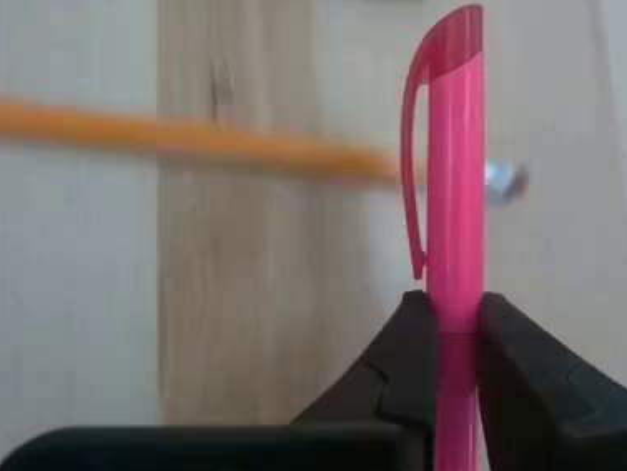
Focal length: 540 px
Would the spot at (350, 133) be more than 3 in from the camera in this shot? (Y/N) Y
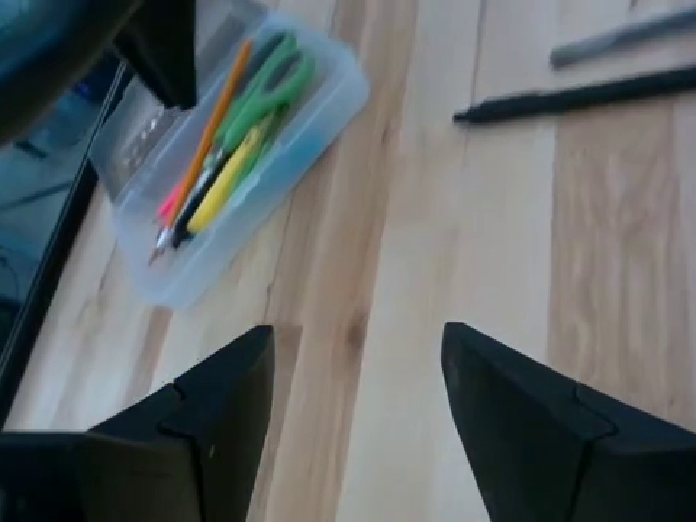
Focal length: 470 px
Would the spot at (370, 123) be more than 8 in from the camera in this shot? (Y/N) Y
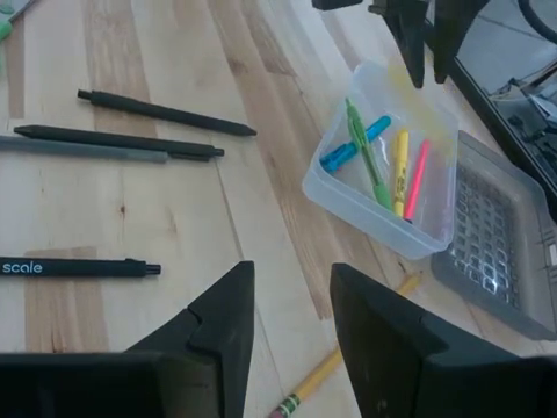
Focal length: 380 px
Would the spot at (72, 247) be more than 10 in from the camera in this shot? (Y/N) N
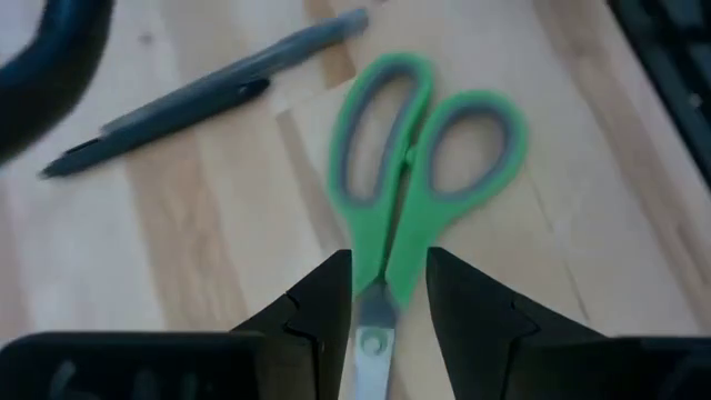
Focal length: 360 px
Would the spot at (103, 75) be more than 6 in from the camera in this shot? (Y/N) Y
